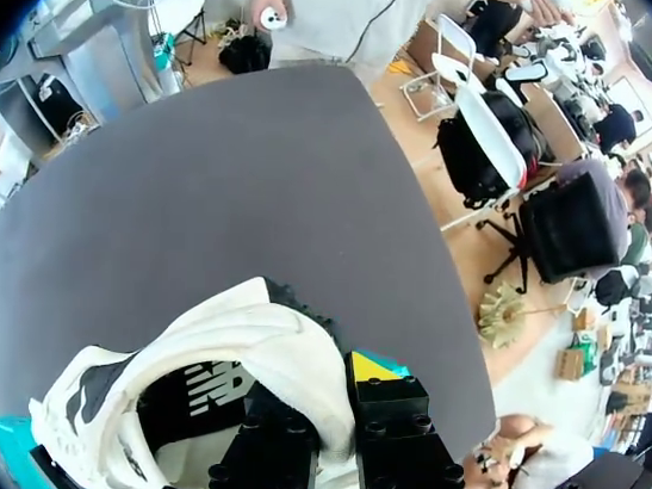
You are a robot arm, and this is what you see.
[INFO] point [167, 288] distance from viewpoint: 0.336m.
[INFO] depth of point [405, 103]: 1.659m.
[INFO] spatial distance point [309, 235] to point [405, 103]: 1.775m.
